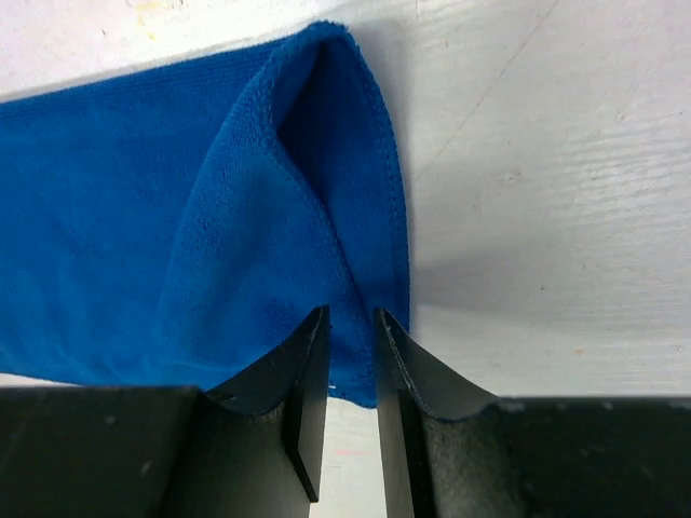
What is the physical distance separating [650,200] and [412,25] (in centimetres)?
8.1

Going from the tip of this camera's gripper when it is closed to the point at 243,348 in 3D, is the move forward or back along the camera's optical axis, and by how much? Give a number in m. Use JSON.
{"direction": "forward", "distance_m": 0.036}

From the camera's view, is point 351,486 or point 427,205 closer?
point 427,205

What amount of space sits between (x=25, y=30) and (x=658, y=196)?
8.60 inches

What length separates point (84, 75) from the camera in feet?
0.51

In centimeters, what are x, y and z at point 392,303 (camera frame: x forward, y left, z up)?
(15.4, -1.4, -1.4)

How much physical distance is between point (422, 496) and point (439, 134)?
3.81 inches

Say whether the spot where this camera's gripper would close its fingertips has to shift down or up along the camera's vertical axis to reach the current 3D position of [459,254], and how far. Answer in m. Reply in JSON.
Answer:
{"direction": "up", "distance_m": 0.022}

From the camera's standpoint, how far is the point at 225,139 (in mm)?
130

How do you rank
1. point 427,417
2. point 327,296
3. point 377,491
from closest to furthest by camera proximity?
point 427,417 → point 327,296 → point 377,491

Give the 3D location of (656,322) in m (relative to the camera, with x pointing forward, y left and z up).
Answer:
(0.132, -0.095, -0.018)

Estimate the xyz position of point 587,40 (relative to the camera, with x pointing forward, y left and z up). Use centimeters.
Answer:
(10.4, -5.8, 5.6)

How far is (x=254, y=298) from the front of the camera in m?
0.17

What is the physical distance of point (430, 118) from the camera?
12.5 centimetres

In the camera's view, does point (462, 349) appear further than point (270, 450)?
Yes

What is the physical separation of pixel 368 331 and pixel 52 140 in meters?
0.15

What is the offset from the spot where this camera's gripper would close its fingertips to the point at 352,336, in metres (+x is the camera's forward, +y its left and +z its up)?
(0.016, -0.001, -0.009)

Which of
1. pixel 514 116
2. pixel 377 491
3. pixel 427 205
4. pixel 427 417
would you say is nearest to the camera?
pixel 427 417

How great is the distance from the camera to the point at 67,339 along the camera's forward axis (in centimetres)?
23.2

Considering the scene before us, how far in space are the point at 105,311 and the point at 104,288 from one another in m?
0.01

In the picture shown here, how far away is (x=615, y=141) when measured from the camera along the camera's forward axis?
11.3 cm

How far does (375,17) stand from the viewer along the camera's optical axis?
0.12 metres

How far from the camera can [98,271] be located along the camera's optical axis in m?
0.20

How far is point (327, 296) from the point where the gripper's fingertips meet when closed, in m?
0.01

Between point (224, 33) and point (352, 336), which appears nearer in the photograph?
point (224, 33)

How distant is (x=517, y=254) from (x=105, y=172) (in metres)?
0.16

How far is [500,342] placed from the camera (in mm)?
153
